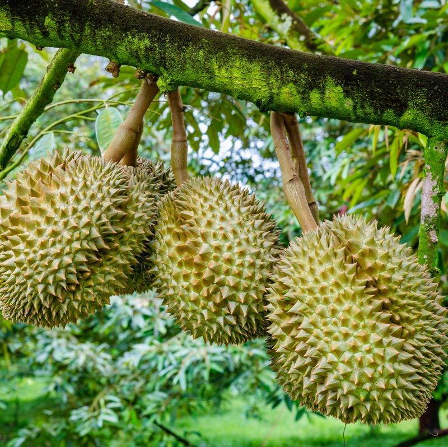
Q1. Width across the spiky durian fruit at (215, 260), please. Round it.
A1. Measured across, the spiky durian fruit at (215, 260) comes to 7 inches.

